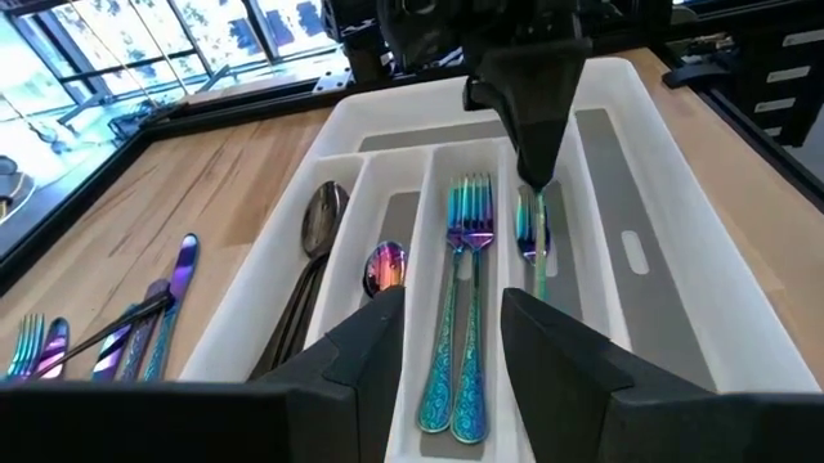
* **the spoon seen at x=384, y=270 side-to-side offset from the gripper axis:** left: 34 millimetres
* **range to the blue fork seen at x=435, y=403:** 236 millimetres
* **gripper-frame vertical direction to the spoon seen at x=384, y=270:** down
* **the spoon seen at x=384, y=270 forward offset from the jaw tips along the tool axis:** 184 millimetres
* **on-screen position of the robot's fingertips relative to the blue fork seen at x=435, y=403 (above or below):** above
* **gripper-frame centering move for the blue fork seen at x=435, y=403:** right: 1 millimetre; down: 115 millimetres
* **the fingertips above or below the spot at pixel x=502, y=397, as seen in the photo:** above
